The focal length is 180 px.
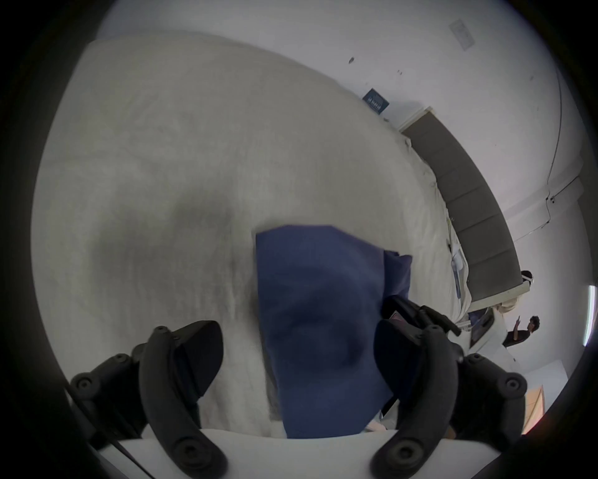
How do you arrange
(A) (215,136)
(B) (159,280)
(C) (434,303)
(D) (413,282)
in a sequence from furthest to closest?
(C) (434,303), (D) (413,282), (A) (215,136), (B) (159,280)

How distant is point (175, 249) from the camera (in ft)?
0.351

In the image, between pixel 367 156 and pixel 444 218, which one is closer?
pixel 367 156

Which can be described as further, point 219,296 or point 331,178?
point 331,178

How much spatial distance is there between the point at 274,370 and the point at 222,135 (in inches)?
9.36

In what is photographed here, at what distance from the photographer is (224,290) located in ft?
0.380

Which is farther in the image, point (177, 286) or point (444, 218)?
point (444, 218)

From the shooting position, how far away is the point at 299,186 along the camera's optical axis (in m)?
0.200

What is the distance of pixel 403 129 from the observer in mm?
930

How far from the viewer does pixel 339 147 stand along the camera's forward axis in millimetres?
297

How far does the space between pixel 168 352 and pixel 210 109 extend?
0.251 metres

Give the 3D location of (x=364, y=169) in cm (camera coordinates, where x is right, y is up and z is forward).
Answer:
(13.1, 14.1, 32.1)

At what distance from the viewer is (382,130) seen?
0.603 metres

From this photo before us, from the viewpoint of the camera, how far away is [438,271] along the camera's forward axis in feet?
1.290

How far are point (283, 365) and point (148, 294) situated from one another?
11.4cm

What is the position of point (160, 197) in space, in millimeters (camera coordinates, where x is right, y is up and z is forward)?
(-112, 34, 111)

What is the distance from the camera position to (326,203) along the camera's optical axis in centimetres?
21.7

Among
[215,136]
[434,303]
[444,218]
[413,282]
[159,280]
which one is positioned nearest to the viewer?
[159,280]

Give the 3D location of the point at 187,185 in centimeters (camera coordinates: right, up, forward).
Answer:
(-9.6, 4.7, 12.7)

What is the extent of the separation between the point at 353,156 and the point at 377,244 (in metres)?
0.185

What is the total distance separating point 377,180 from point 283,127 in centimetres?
22.5

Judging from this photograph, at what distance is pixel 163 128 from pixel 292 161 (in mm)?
162

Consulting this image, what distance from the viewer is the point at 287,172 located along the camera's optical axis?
19.7cm
